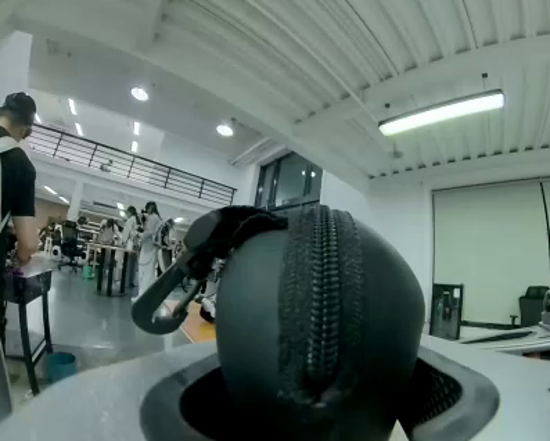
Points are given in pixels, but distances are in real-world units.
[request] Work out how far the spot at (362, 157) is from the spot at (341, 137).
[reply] 2.0 feet
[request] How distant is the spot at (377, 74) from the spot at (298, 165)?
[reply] 13.6 feet
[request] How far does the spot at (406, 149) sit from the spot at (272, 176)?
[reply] 14.7 feet
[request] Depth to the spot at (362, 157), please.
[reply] 10.0 feet
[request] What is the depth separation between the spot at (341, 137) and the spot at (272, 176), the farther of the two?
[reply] 12.8 feet
